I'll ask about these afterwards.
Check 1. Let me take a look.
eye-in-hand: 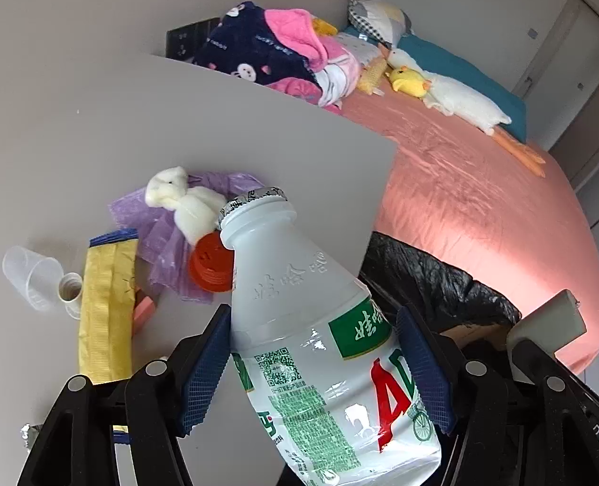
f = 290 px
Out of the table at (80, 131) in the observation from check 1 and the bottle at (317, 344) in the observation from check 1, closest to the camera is the bottle.
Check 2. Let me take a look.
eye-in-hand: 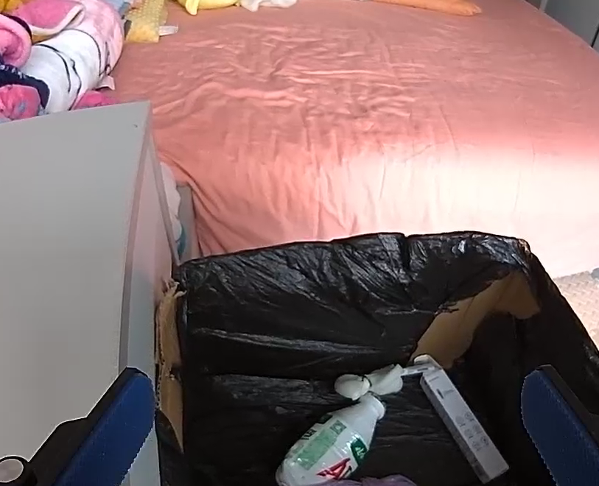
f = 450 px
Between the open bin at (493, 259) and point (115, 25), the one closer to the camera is the open bin at (493, 259).
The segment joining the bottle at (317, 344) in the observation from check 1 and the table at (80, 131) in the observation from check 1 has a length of 0.389 m.
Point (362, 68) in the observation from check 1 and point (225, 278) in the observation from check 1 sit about 1.280 m from each other.
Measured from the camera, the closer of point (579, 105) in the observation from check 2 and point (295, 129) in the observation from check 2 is point (295, 129) in the observation from check 2.
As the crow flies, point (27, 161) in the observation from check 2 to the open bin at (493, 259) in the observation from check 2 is 0.389 m.
